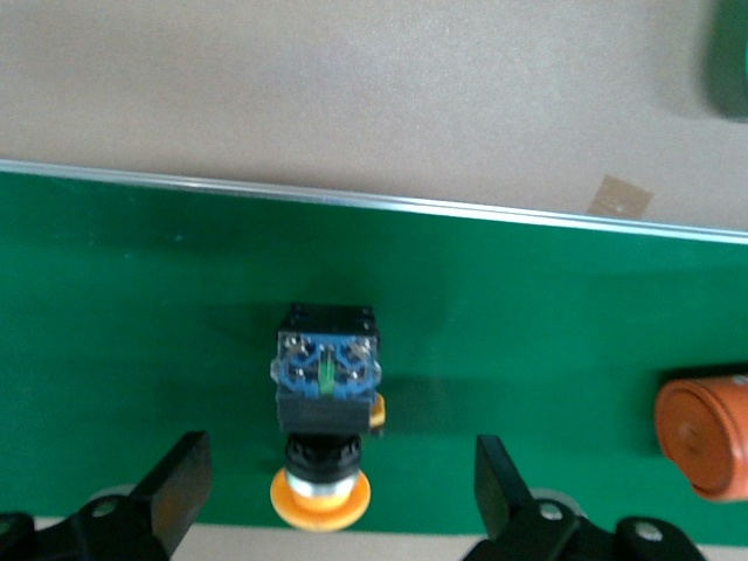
Operator question: how far should I jog the arm left/right and up/down to center on the cylinder in inches?
5.5 inches right; 0.3 inches down
